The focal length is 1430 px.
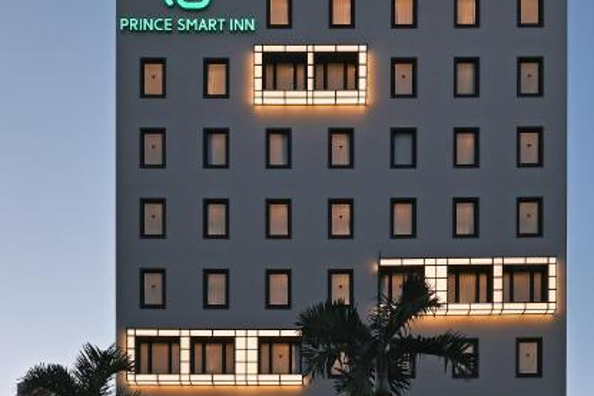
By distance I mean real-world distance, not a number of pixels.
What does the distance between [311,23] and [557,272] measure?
17168mm

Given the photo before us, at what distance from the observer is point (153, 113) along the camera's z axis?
7103cm

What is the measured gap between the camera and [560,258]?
6880 centimetres

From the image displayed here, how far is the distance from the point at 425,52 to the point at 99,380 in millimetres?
40694

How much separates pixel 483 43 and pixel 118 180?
62.8ft

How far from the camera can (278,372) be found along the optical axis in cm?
6843

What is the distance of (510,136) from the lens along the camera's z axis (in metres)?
70.0

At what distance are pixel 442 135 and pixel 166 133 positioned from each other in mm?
13563

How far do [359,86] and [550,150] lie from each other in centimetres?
983

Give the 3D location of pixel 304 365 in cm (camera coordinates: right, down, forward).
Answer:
(33, 791, 6718)

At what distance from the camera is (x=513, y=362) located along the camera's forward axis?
68300 millimetres

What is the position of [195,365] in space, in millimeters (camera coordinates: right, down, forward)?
(-4903, 8064, 68587)

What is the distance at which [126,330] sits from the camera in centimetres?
6888

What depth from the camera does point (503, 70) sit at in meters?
70.5

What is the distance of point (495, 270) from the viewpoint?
224ft

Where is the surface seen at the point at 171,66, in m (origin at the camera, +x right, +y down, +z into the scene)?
(-6.19, -6.45, 71.24)

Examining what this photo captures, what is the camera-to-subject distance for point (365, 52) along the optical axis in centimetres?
7080

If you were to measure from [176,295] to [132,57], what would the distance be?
12.0m
